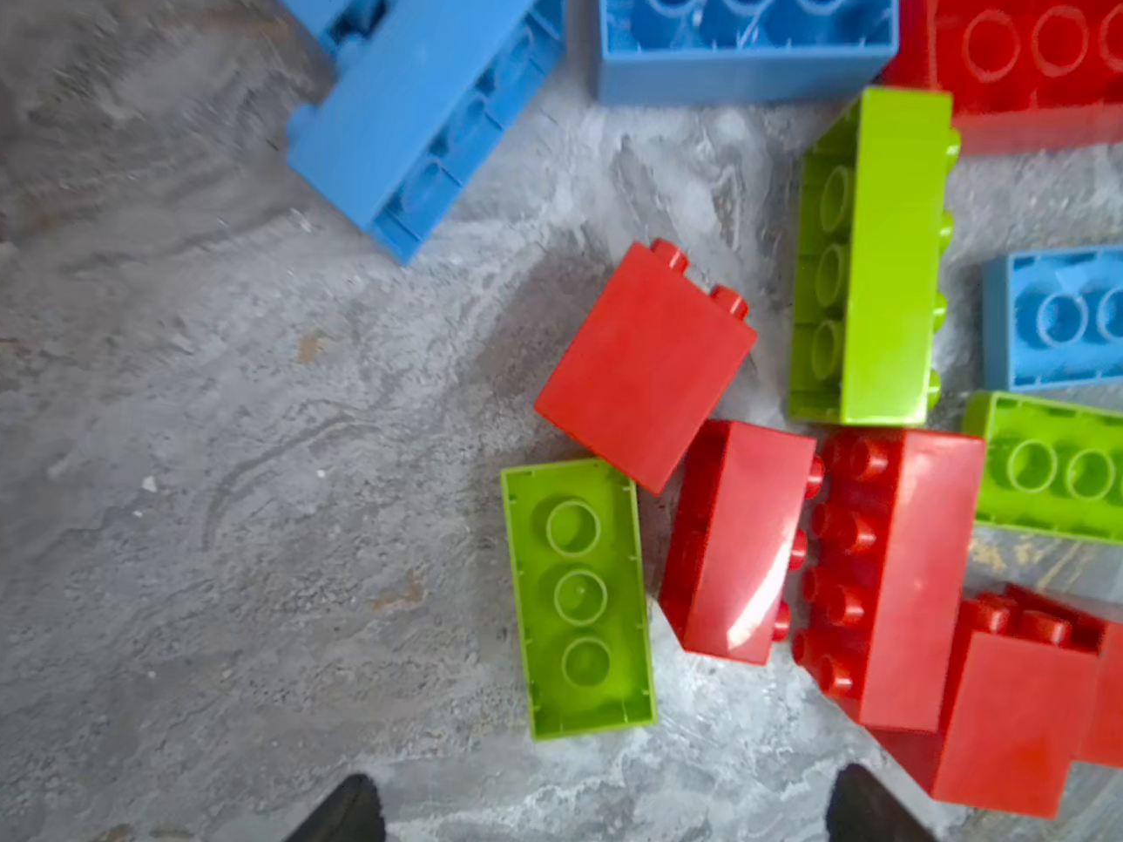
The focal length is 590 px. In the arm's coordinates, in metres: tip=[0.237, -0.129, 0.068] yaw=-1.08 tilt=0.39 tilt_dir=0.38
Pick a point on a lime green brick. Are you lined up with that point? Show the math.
Lime green brick: pixel (582, 598)
Where the gripper would land: (588, 667)
Offset right in the image ≈ -0.001 m
Offset up in the image ≈ 0.015 m
Image right, in the arm's axes = (cos(yaw), sin(yaw)) = (cos(-1.08), sin(-1.08)) = (0.471, -0.882)
Image up, in the arm's axes = (-sin(yaw), cos(yaw)) = (0.882, 0.471)
Move = offset right × image right + offset up × image up = -0.001 × (0.471, -0.882) + 0.015 × (0.882, 0.471) = (0.013, 0.008) m
Goal = tip + move = (0.237, -0.129) + (0.013, 0.008) = (0.250, -0.121) m
Distance to move = √(0.013² + 0.008²) = 0.015 m
Lined up (within 0.02 m)? 0.015 < 0.02, so yes
